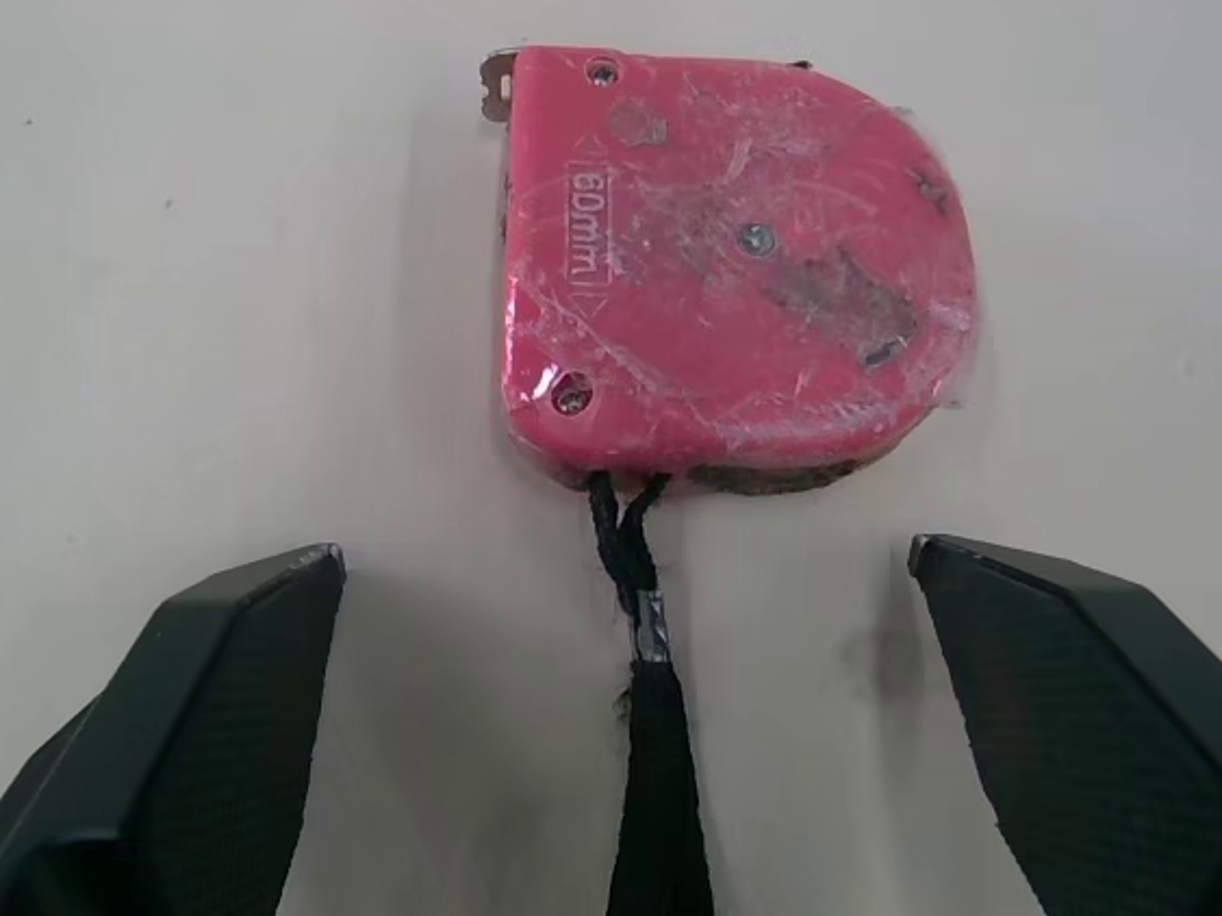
Input: Tell me the width of the pink tape measure located at (x=736, y=270) in the real world. Report lengths in meters.
Output: 0.058 metres
